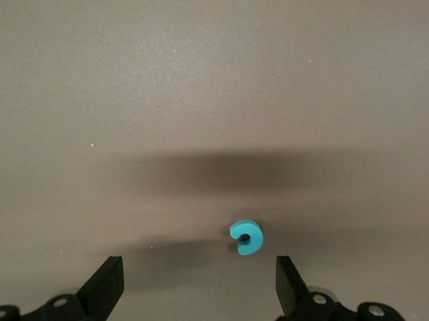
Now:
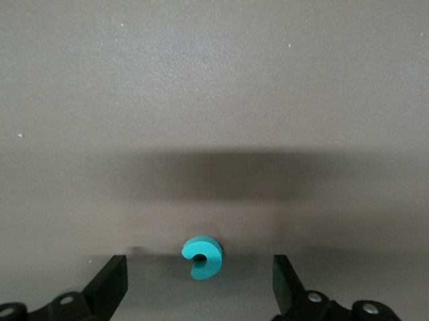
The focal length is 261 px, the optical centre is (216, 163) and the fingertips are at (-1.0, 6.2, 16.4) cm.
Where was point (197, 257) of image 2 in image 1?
[243, 236]
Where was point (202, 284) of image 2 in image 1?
[246, 260]
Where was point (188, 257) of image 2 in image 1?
[235, 237]
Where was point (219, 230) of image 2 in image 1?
[258, 213]
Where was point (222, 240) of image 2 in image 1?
[261, 222]
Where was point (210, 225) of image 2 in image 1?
[250, 210]
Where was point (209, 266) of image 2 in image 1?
[253, 243]
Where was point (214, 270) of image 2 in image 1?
[257, 246]
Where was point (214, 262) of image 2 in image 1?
[257, 240]
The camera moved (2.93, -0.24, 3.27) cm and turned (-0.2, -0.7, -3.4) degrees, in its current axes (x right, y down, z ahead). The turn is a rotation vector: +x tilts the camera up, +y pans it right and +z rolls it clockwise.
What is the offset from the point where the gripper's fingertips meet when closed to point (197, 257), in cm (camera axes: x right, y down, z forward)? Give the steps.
Match in image 1: (243, 236)
Lens distortion: small
With the camera's turn undone = (243, 236) rotated by (0.2, 0.7, 3.4) degrees = (242, 237)
Shift in x = 242 - 197 = 45 px
Pixels from centre = 242 - 216 = 26 px
Depth = (focal length * move right - pixels from centre * move ahead) / shift = (261 * 2.93 - 26 * 3.27) / 45 = (764.73 - 85.02) / 45 = 679.71 / 45 = 15.1 cm
Right of the camera = (x - centre x) * depth / focal length = (197 - 216) * 15.1 / 261 = -1.1 cm
Down from the camera = (y - centre y) * depth / focal length = (257 - 163) * 15.1 / 261 = 5.4 cm
From the fingertips = (right, down, depth) - fingertips = (-1.1, 5.4, 15.1) - (-1.0, 6.2, 16.4) = (-0.1, -0.8, -1.3) cm
Between the fingers? yes
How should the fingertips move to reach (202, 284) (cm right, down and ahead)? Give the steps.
Match in image 1: (246, 260)
Lens distortion: small
With the camera's turn undone = (246, 260) rotated by (0.2, 0.7, 3.4) degrees = (243, 261)
Shift in x = 243 - 202 = 41 px
Pixels from centre = 243 - 216 = 27 px
Depth = (focal length * move right - pixels from centre * move ahead) / shift = (261 * 2.93 - 27 * 3.27) / 41 = (764.73 - 88.29) / 41 = 676.44 / 41 = 16.5 cm
Right of the camera = (x - centre x) * depth / focal length = (202 - 216) * 16.5 / 261 = -0.9 cm
Down from the camera = (y - centre y) * depth / focal length = (284 - 163) * 16.5 / 261 = 7.6 cm
From the fingertips = (right, down, depth) - fingertips = (-0.9, 7.6, 16.5) - (-1.0, 6.2, 16.4) = (0.1, 1.4, 0.1) cm
Between the fingers? maybe
